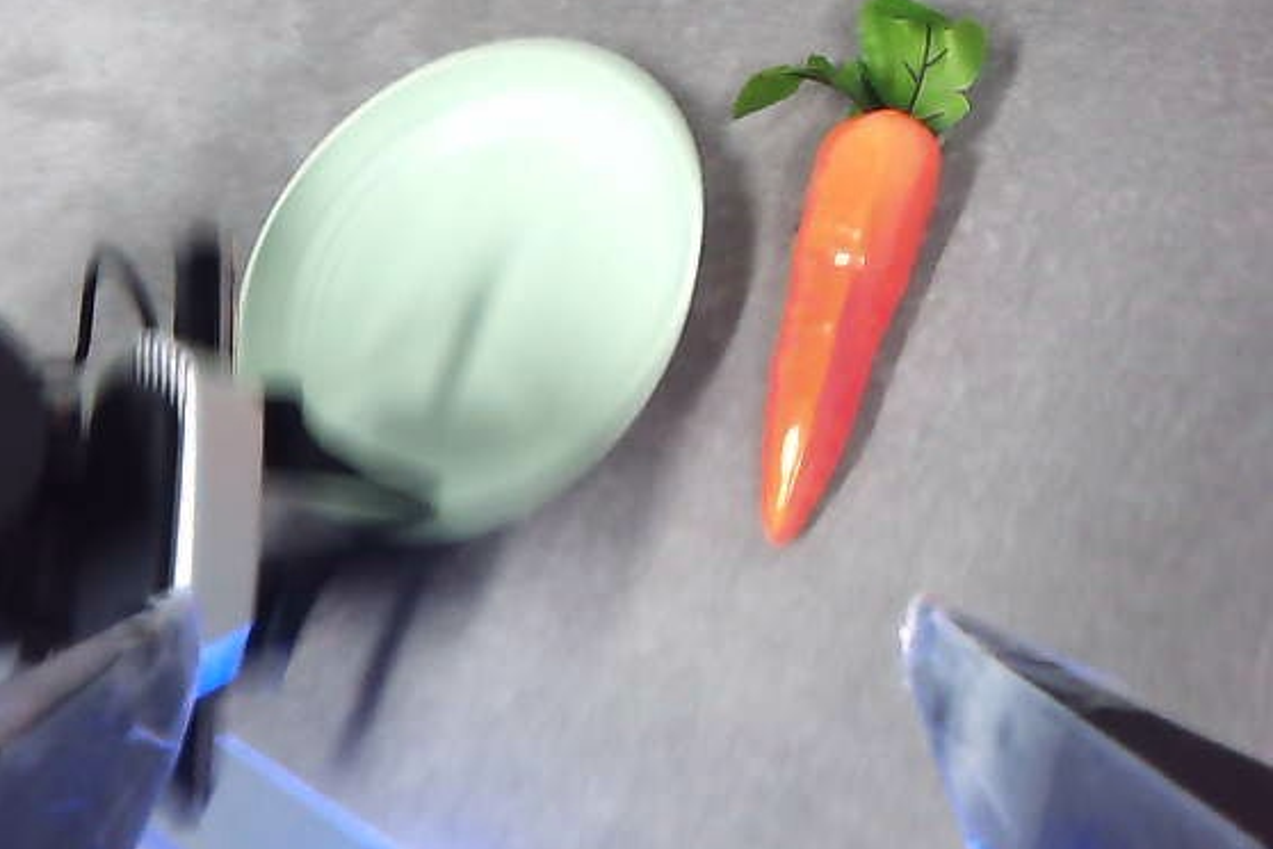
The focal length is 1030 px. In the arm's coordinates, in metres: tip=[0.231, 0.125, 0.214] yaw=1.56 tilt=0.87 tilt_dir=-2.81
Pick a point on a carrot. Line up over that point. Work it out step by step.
Carrot: pixel (840, 316)
Spot straight below the gripper: (801, 784)
Gap right in the image ≈ 0.030 m
Gap up in the image ≈ 0.134 m
Image right, in the arm's axes = (cos(yaw), sin(yaw)) = (cos(1.56), sin(1.56)) = (0.011, 1.000)
Image up, in the arm's axes = (-sin(yaw), cos(yaw)) = (-1.000, 0.011)
Move = gap right * image right + gap up * image up = 0.030 * (0.011, 1.000) + 0.134 * (-1.000, 0.011) = (-0.134, 0.031) m
Goal = tip + move = (0.231, 0.125) + (-0.134, 0.031) = (0.097, 0.156) m
Length of the move = sqrt((-0.134)^2 + 0.031^2) = 0.138 m
Lined up already (within 0.02 m)? 0.138 >= 0.02, so no
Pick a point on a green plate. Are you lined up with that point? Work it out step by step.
Green plate: pixel (496, 247)
Spot straight below the gripper: (801, 784)
Gap right in the image ≈ -0.101 m
Gap up in the image ≈ 0.206 m
Image right, in the arm's axes = (cos(yaw), sin(yaw)) = (cos(1.56), sin(1.56)) = (0.011, 1.000)
Image up, in the arm's axes = (-sin(yaw), cos(yaw)) = (-1.000, 0.011)
Move = gap right * image right + gap up * image up = -0.101 * (0.011, 1.000) + 0.206 * (-1.000, 0.011) = (-0.207, -0.099) m
Goal = tip + move = (0.231, 0.125) + (-0.207, -0.099) = (0.024, 0.026) m
Length of the move = sqrt((-0.207)^2 + (-0.099)^2) = 0.229 m
Lined up (within 0.02 m)? 0.229 >= 0.02, so no
